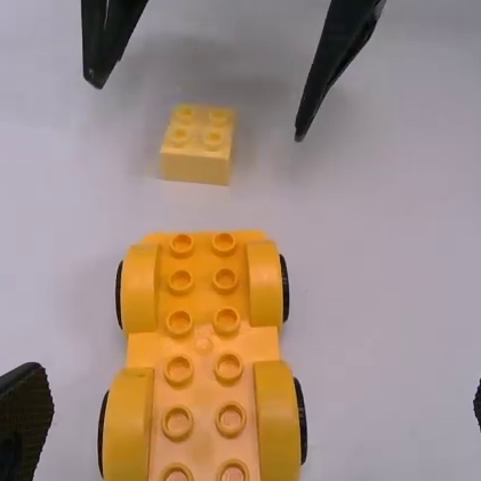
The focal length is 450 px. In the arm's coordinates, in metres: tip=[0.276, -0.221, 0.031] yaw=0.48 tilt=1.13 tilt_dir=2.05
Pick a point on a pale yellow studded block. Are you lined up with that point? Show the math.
Pale yellow studded block: at (199, 138)
Where the gripper would land if lowered vertically: (265, 433)
Error right in the image ≈ -0.031 m
Error up in the image ≈ 0.133 m
Image right, in the arm's axes = (cos(yaw), sin(yaw)) = (cos(0.48), sin(0.48)) = (0.887, 0.462)
Image up, in the arm's axes = (-sin(yaw), cos(yaw)) = (-0.462, 0.887)
Move = error right × image right + error up × image up = -0.031 × (0.887, 0.462) + 0.133 × (-0.462, 0.887) = (-0.089, 0.104) m
Target = tip + move = (0.276, -0.221) + (-0.089, 0.104) = (0.187, -0.117) m
Distance to move = √((-0.089)² + 0.104²) = 0.137 m
Lined up (within 0.02 m)? 0.137 ≥ 0.02, so no
